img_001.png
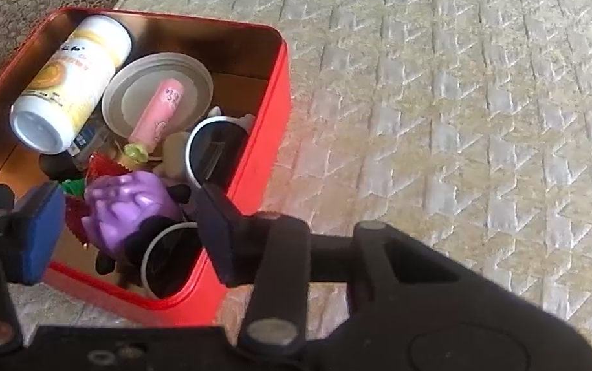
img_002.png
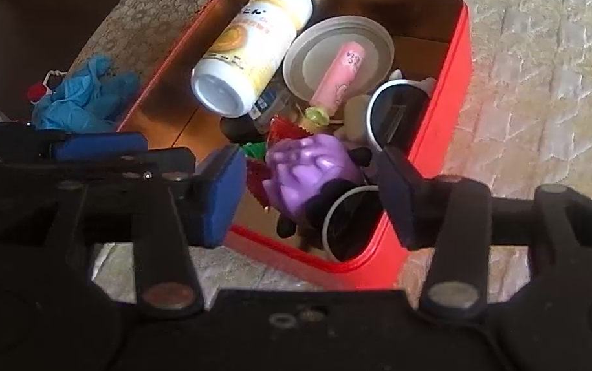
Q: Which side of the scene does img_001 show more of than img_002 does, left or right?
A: right
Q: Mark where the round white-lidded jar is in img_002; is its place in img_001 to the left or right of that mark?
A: left
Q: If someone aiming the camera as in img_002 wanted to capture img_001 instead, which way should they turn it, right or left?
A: right
